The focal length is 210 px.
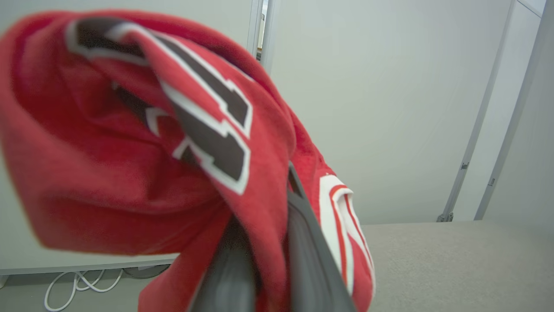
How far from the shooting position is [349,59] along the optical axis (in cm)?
69.5

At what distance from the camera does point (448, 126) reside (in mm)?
917

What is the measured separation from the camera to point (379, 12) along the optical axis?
667 millimetres

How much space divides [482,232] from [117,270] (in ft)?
3.853

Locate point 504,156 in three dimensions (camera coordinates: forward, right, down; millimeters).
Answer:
(866, 994, 6)

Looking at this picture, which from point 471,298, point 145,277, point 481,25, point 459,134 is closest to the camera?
point 471,298

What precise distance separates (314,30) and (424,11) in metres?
0.424

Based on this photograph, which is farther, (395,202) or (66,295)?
(395,202)

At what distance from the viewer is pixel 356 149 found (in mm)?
811

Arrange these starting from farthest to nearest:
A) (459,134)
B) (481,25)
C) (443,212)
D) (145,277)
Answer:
(443,212) > (459,134) > (481,25) > (145,277)

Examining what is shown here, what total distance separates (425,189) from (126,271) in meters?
1.283

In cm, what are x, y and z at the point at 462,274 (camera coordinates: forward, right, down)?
(40.3, 37.5, 23.8)

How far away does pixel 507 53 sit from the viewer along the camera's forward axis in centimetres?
83.2

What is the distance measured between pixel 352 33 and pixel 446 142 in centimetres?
68.5

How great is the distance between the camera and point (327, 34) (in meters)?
0.650

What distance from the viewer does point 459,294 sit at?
0.349 meters

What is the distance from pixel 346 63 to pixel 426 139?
20.33 inches

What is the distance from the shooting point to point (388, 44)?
71.6 cm

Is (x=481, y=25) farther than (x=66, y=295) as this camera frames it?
Yes

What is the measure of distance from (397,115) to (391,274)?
63.1 centimetres

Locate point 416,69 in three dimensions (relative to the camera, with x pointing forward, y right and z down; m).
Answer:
(0.777, 0.530, -0.320)

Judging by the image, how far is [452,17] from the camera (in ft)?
2.442

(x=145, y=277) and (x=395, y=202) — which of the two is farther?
(x=395, y=202)
